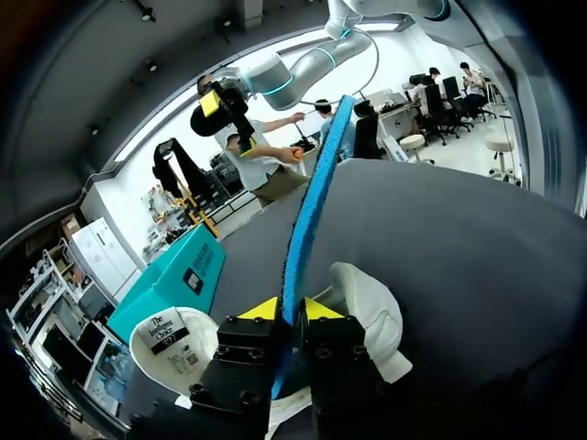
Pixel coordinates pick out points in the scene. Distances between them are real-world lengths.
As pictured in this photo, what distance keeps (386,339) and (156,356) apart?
0.17 meters

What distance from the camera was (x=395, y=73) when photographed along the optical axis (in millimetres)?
2628

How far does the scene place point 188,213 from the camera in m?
2.47

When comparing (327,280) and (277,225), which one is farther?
(277,225)

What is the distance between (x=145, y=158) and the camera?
2.54m

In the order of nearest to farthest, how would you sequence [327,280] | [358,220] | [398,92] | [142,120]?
[327,280] < [358,220] < [142,120] < [398,92]

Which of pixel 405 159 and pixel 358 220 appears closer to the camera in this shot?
pixel 358 220

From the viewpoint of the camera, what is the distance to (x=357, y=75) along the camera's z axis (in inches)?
101.96

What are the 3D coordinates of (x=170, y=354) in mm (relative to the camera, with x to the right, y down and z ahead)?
(-98, 104, 106)

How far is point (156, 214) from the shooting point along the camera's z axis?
2870 mm

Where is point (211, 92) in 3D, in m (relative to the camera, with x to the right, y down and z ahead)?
(-0.124, -0.204, 0.228)

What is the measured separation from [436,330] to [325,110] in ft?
7.71

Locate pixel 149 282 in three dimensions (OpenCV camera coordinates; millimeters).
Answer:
(-517, 211, 544)

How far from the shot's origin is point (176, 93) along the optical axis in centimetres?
198.9

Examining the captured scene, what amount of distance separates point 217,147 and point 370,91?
9.568ft

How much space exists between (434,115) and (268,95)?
3.10 meters

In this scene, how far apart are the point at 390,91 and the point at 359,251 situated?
13.251 feet

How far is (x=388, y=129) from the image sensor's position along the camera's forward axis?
2.52 metres

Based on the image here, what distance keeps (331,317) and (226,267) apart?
1.736 ft

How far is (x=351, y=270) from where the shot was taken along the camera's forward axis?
0.12 m

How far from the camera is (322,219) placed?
488 millimetres

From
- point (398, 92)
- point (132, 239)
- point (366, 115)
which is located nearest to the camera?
point (366, 115)
